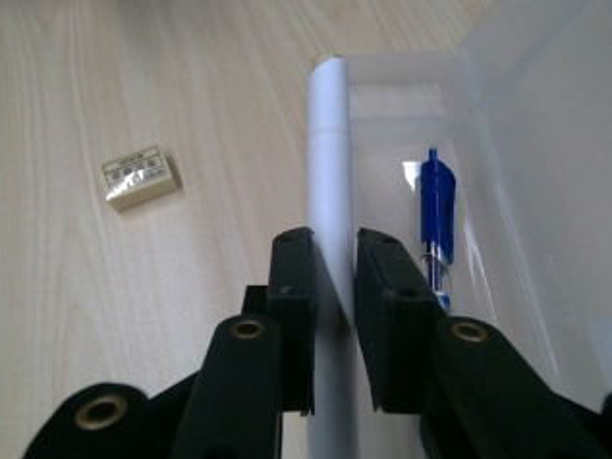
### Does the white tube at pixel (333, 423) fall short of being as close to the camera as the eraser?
no

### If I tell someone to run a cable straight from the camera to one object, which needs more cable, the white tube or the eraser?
the eraser

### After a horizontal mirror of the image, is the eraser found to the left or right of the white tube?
right

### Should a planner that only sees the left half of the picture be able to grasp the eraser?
yes

